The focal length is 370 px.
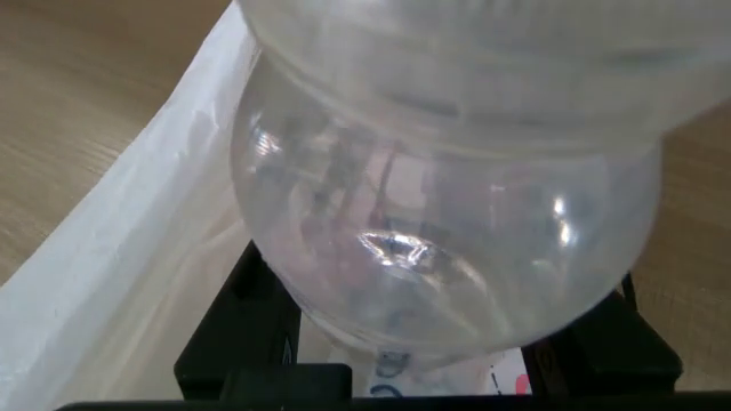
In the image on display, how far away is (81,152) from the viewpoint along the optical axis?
293 mm

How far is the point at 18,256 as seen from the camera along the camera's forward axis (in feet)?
0.830

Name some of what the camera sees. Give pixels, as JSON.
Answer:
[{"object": "bottle", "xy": [444, 217]}, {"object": "counter", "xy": [79, 79]}]

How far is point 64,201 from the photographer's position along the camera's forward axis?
0.898ft

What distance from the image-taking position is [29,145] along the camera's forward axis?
0.994 ft

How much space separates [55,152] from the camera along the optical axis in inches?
11.68

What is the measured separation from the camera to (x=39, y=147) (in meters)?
0.301
